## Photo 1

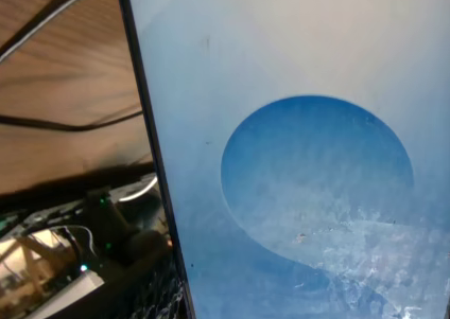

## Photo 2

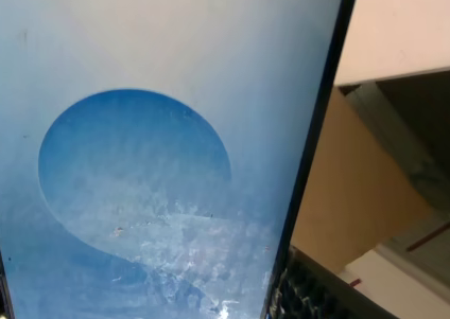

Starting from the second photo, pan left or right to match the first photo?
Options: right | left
left
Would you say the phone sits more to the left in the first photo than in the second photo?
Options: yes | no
no
